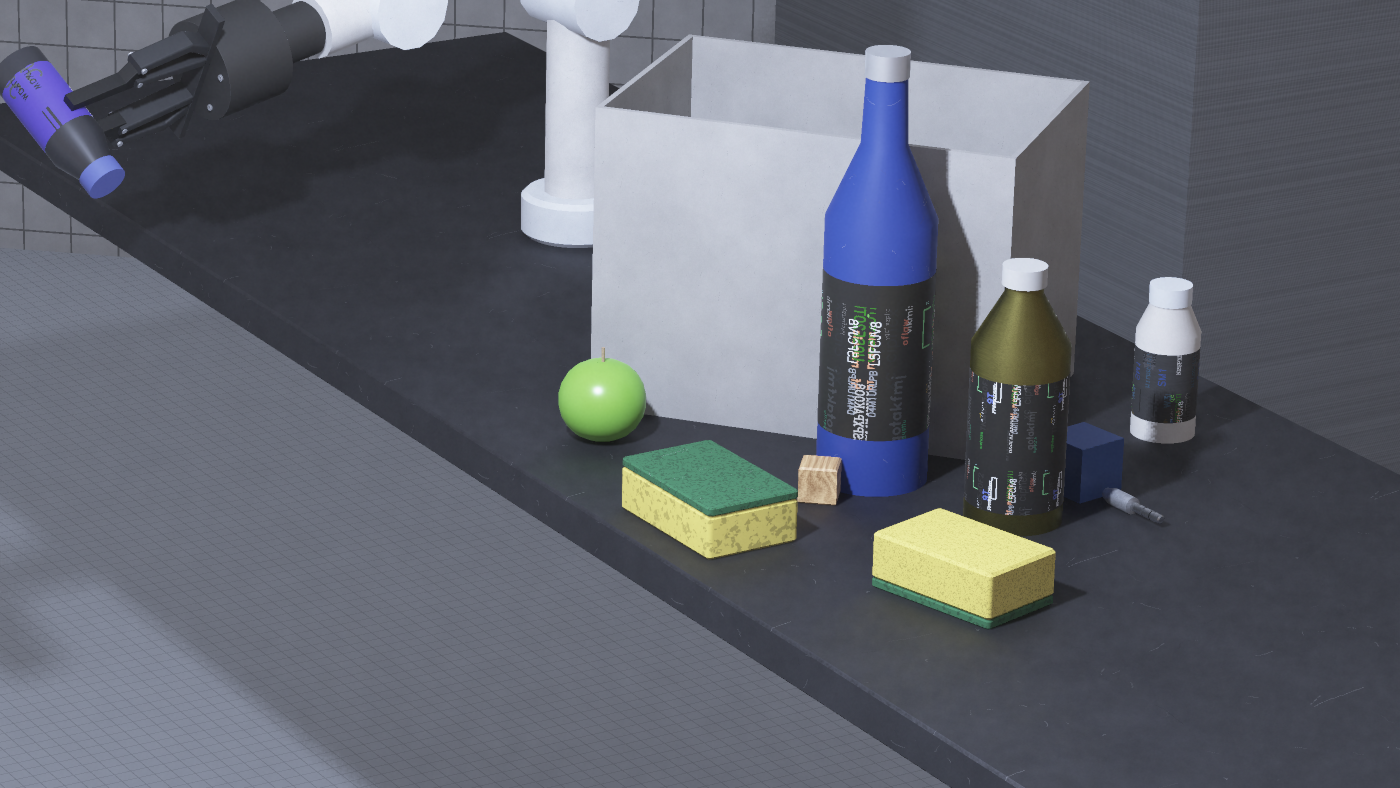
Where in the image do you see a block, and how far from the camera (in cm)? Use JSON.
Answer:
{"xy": [819, 480], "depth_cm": 325.2}

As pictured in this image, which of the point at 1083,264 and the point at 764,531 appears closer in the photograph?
the point at 764,531

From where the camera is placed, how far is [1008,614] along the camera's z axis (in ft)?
10.083

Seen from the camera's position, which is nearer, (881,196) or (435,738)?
(881,196)

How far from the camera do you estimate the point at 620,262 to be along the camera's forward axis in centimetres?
338.2

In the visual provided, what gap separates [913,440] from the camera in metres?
3.273

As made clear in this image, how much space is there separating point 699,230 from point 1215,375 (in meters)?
1.584

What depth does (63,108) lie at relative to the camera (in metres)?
3.434

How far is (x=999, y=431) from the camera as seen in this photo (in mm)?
3191

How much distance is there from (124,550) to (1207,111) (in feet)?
3.925

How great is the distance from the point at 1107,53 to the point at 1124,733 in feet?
6.548

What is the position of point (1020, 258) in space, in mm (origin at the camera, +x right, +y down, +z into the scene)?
(211, -89, 3196)

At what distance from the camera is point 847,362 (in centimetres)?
324.8

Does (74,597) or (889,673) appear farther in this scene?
(74,597)

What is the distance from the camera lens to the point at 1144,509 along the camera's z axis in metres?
3.242

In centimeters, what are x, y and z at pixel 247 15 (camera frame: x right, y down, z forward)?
(-32.8, -27.4, 351.7)

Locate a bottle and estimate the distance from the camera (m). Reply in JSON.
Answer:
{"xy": [1166, 365], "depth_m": 3.366}

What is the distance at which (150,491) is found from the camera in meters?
5.144

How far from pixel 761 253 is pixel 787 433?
13.1cm
